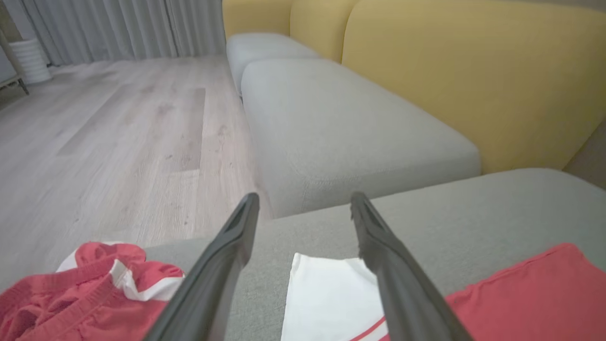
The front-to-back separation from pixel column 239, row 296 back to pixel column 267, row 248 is 61 millimetres.
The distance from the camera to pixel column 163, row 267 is 277 millimetres.
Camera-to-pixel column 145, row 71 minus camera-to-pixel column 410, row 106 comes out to 1549 millimetres.
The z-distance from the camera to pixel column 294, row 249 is 319 millimetres.
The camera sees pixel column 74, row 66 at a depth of 2557 millimetres.
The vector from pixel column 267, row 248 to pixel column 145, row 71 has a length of 2864 millimetres.
